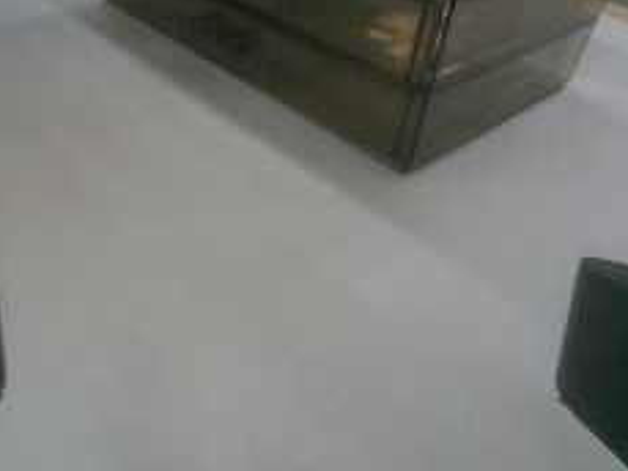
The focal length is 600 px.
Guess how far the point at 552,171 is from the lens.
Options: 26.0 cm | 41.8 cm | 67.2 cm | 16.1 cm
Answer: 26.0 cm
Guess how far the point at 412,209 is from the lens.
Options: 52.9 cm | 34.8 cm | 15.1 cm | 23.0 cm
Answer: 23.0 cm
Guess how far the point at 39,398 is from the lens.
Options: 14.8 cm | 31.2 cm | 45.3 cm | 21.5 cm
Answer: 14.8 cm
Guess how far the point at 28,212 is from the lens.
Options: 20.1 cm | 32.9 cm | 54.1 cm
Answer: 20.1 cm
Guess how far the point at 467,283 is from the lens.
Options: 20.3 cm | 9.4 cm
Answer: 20.3 cm
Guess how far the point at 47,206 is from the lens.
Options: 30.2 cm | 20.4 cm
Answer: 20.4 cm
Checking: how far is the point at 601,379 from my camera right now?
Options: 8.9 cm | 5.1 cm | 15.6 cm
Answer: 8.9 cm
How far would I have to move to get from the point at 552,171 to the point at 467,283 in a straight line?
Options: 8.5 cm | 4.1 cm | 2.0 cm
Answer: 8.5 cm
